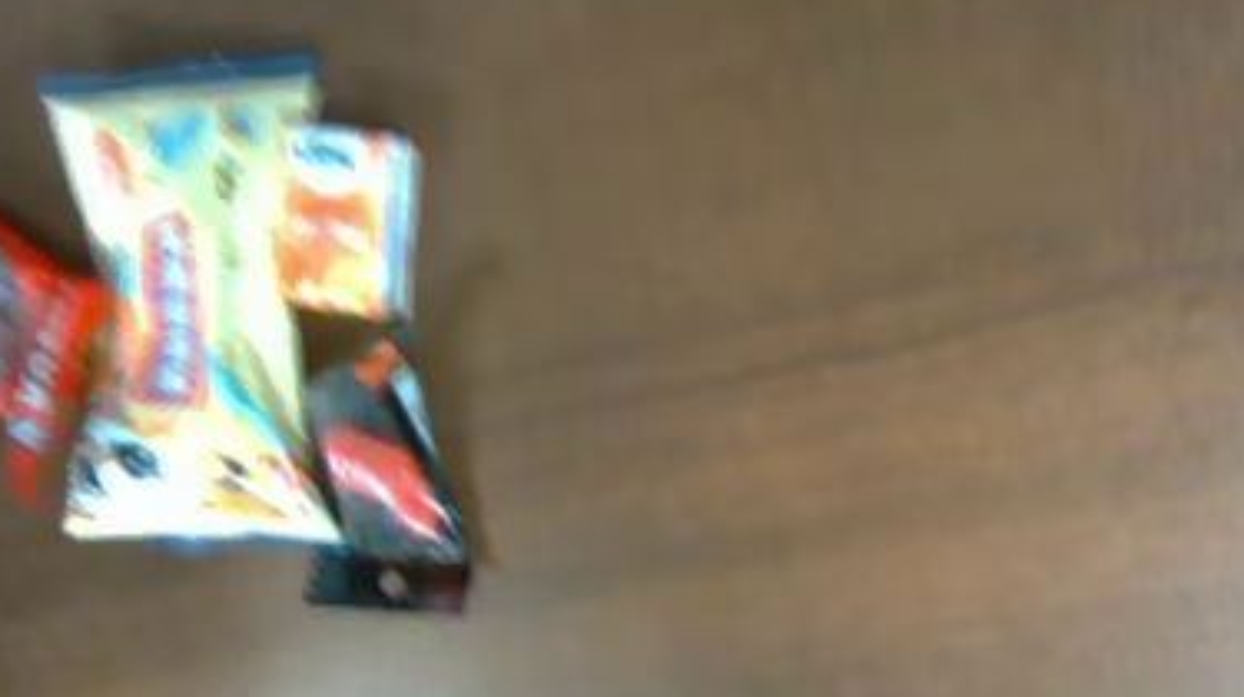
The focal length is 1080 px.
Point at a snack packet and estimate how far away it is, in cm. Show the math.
Pixel: (167, 134)
Edge pixels: (178, 68), (196, 539)
Size in pixels = √((196 - 178)² + (539 - 68)²) = 471 px
True size ≈ 21.2 cm
Depth = focal length × true size / size in pixels = 1080 × 21.2 / 471 = 48.6 cm
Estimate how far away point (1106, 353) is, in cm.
38.1
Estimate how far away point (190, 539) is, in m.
0.54
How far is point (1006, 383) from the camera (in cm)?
39.4
